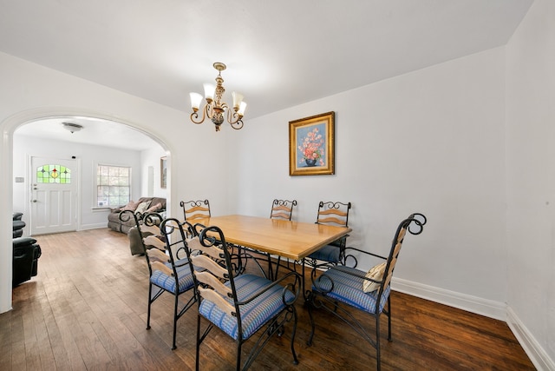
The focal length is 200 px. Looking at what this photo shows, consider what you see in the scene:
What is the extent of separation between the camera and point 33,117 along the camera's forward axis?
79.3 inches

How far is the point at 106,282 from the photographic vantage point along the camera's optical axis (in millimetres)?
2432

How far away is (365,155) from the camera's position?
2.50 meters

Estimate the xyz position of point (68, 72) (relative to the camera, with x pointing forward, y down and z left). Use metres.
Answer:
(2.20, -1.27, 2.35)

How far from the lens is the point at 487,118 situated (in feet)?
6.03

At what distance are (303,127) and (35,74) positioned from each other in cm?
309

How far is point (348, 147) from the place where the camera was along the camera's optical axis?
2633 mm

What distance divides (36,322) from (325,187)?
3240 mm

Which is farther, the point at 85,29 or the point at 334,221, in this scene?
the point at 334,221

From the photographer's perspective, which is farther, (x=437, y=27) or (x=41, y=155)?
(x=41, y=155)

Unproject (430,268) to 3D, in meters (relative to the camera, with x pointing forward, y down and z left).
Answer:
(2.08, 0.89, -1.63)

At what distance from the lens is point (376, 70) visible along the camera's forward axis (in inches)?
85.9

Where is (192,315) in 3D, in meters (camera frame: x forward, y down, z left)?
(1.82, 1.21, 0.79)

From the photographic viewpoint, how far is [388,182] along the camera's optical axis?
2.33 metres

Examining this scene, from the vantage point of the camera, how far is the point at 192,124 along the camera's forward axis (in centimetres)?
347

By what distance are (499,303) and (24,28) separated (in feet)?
15.5

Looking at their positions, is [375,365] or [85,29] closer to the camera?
[375,365]

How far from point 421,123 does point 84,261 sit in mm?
5177

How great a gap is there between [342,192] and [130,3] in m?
2.70

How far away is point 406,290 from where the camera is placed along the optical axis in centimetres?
221

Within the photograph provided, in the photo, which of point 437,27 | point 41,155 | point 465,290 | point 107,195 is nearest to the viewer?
point 437,27

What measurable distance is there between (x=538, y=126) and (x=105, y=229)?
8.20 m

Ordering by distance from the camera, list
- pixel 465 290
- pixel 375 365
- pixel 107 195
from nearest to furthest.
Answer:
1. pixel 375 365
2. pixel 465 290
3. pixel 107 195
